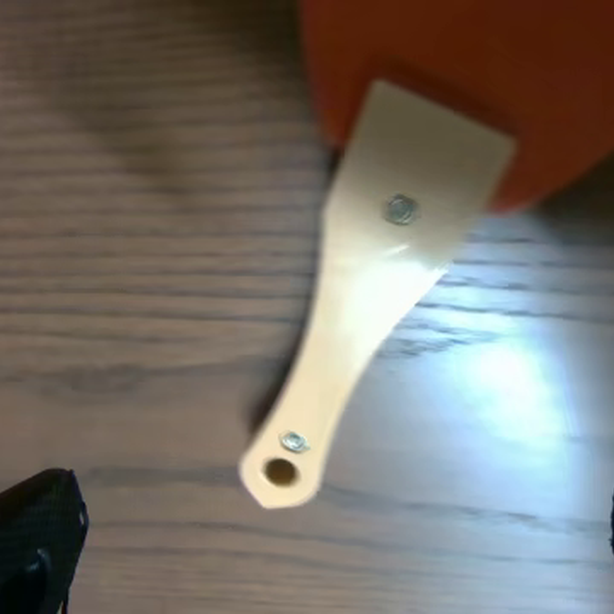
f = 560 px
Input: How far should you strafe to line up with the orange scraper in cm? Round it. Leave out the unit. Use signs: + is right.
Output: +3
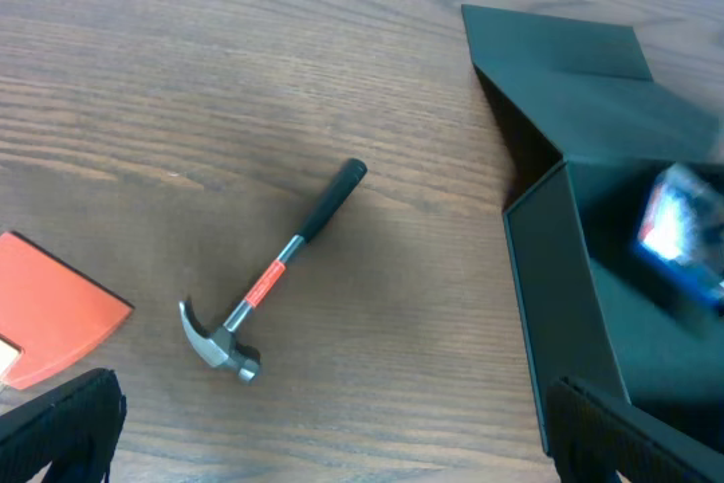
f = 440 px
Input: How far should you strafe to line up with the orange scraper in cm? Round it. Leave out the unit. Use signs: + is right.
Output: -18
